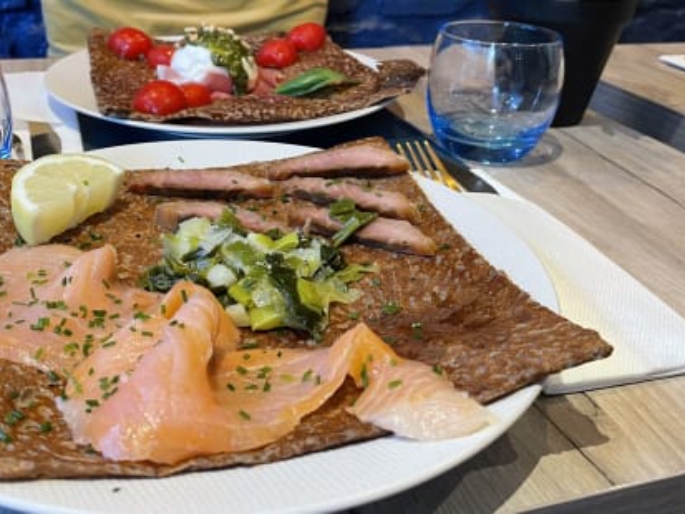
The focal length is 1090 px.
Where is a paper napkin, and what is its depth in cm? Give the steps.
Position in the image: (604, 307)
Opposite edges: (471, 194), (680, 373)
Span in the image = √((680 - 471)² + (373 - 194)²) = 275 px
Physical span ≈ 12.3 cm
Depth = focal length · physical span / span in the image = 1090 · 12.3 / 275 = 48.8 cm
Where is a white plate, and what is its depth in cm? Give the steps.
Position in the image: (85, 103)
Opposite edges: (45, 87), (383, 106)
Span in the image = √((383 - 45)² + (106 - 87)²) = 339 px
Physical span ≈ 22.6 cm
Depth = focal length · physical span / span in the image = 1090 · 22.6 / 339 = 72.7 cm
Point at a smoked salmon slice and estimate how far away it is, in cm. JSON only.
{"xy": [186, 365], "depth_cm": 39.6}
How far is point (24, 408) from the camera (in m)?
0.393
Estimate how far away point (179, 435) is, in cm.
37.2
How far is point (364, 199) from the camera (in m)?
0.542
